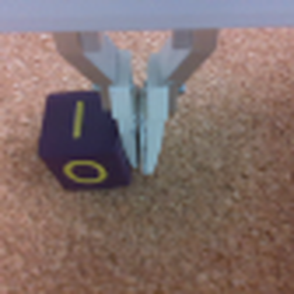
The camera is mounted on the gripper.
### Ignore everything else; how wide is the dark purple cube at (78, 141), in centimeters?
~3.3 cm

